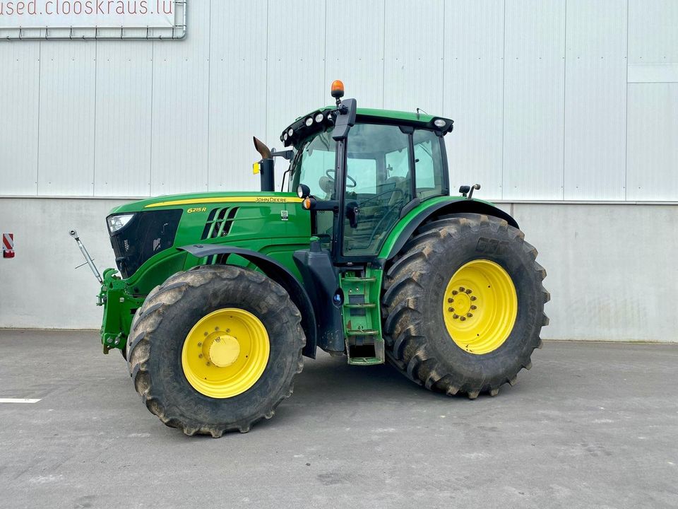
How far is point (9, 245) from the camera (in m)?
7.992
